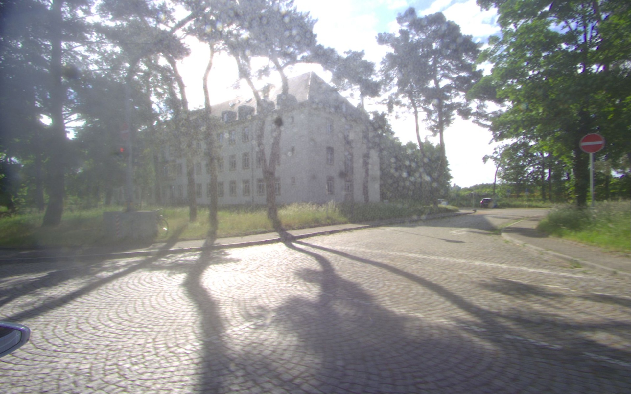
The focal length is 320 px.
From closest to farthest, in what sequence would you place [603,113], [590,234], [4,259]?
[4,259], [590,234], [603,113]

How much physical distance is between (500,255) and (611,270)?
2.33m

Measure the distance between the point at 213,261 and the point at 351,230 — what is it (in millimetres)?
9243

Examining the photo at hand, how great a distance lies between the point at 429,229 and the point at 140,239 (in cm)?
1309

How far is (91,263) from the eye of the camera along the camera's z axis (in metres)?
8.20

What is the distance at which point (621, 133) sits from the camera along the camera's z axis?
538 inches

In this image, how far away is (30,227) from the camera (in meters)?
14.0

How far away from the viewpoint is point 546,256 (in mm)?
8933

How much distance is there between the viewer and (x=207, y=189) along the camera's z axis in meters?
50.1

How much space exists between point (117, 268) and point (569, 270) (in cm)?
1013

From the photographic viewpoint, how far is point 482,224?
19747 millimetres

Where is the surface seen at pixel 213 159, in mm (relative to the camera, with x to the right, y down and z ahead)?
(-4832, -1996, 15275)

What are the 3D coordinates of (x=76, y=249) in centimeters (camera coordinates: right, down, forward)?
(-760, 141, 1023)

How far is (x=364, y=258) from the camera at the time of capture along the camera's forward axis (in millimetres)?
8282

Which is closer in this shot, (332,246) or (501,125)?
(332,246)

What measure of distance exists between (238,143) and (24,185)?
29270 mm

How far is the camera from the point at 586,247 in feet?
31.0

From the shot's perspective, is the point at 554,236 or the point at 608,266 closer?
the point at 608,266

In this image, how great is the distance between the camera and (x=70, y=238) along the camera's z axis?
10.9 metres

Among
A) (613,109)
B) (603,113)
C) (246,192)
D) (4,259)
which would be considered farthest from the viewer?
(246,192)

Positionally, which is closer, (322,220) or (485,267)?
(485,267)

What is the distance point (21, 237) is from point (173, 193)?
4883cm

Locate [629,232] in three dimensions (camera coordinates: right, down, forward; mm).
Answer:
(8282, 751, 8522)
